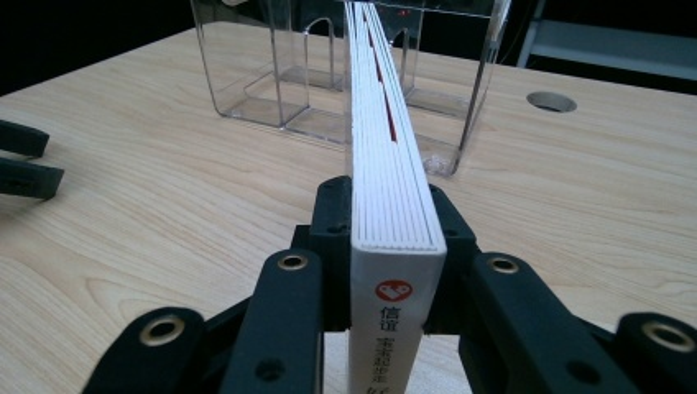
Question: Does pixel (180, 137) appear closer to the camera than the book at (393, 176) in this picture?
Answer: No.

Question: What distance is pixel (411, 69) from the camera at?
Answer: 37.9 cm.

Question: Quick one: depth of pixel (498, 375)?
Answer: 6.5 cm.

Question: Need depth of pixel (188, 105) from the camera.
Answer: 37.9 cm.

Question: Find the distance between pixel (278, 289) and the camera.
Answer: 6.5 cm.

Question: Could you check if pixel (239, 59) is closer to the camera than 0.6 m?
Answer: Yes.

